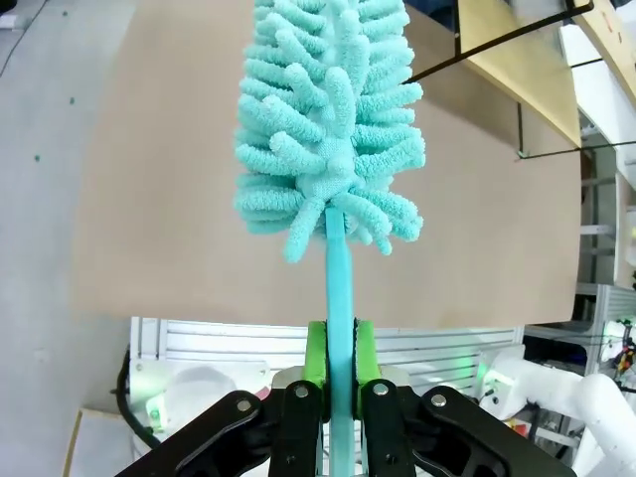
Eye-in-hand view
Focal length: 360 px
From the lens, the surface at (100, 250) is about 37 centimetres away.
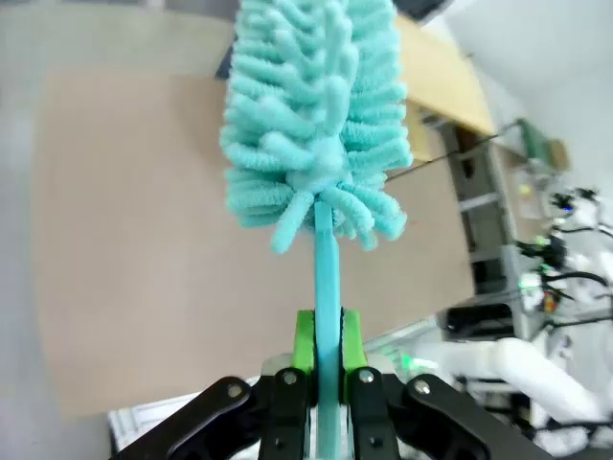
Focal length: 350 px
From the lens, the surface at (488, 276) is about 267 centimetres away.
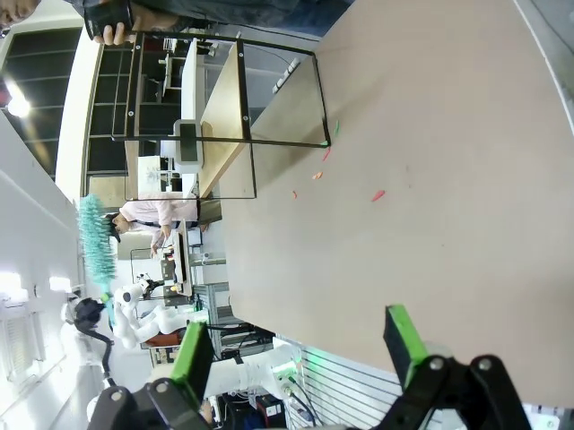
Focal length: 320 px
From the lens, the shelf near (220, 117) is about 61 centimetres away.
